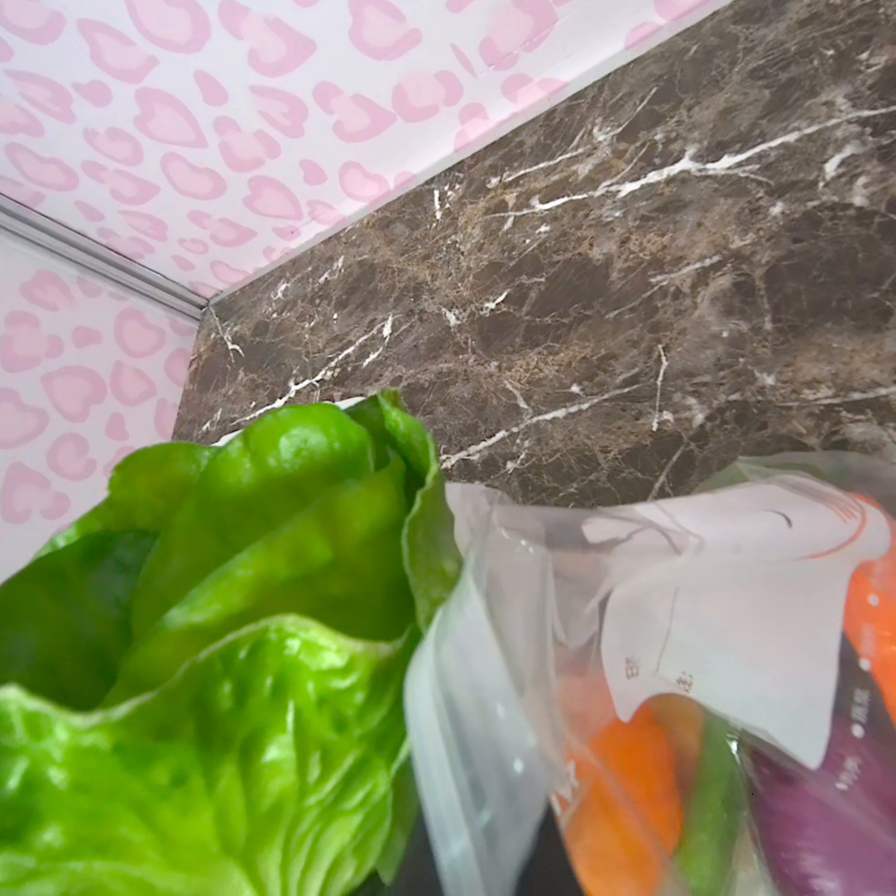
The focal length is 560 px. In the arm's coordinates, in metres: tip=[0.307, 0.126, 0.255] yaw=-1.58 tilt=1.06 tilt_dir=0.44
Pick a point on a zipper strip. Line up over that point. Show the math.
Zipper strip: at (438, 720)
Spot straight below the gripper: (475, 719)
Offset right in the image ≈ 0.005 m (measured parallel to the ground, though from here the point appears left of the landing spot)
Offset up in the image ≈ 0.001 m
Image right, in the arm's axes = (cos(yaw), sin(yaw)) = (cos(-1.58), sin(-1.58)) = (-0.009, -1.000)
Image up, in the arm's axes = (-sin(yaw), cos(yaw)) = (1.000, -0.009)
Move = offset right × image right + offset up × image up = 0.005 × (-0.009, -1.000) + 0.001 × (1.000, -0.009) = (0.001, -0.005) m
Target = tip + move = (0.307, 0.126) + (0.001, -0.005) = (0.308, 0.121) m
Length of the move = √(0.001² + (-0.005)²) = 0.005 m
Already lined up (within 0.02 m)? 0.005 < 0.02, so yes
